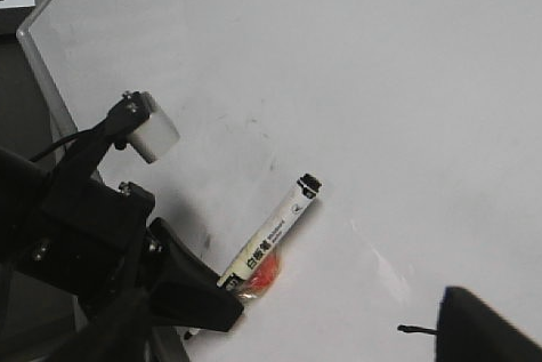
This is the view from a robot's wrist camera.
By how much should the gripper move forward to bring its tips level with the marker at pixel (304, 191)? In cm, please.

The marker at pixel (304, 191) is 24.0 cm ahead.

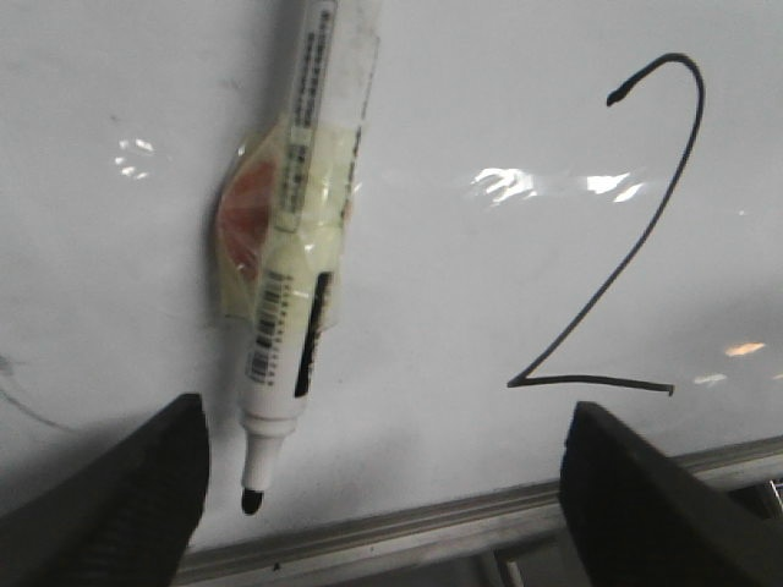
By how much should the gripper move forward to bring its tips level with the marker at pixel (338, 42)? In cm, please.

The marker at pixel (338, 42) is 2.2 cm ahead.

